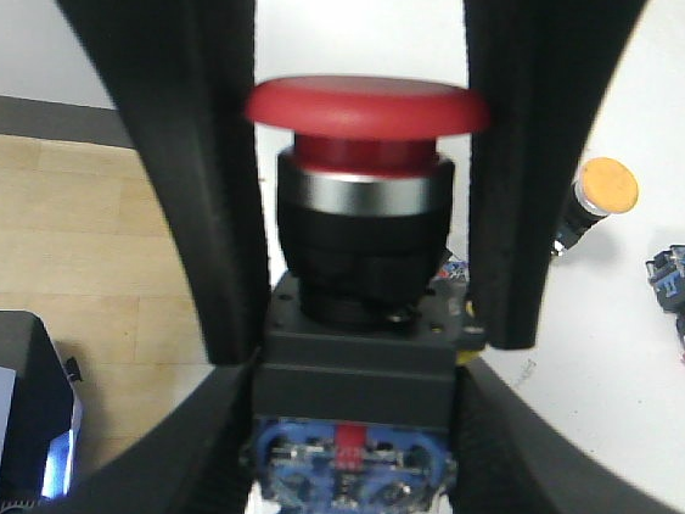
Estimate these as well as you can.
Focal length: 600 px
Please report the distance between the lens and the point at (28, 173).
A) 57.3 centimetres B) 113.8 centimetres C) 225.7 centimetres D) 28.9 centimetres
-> B) 113.8 centimetres
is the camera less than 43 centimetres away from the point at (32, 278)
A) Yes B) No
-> B) No
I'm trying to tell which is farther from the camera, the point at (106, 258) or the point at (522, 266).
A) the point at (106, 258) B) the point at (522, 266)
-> A) the point at (106, 258)
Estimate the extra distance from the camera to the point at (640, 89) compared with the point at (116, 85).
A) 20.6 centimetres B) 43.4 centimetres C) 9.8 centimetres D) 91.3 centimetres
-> B) 43.4 centimetres
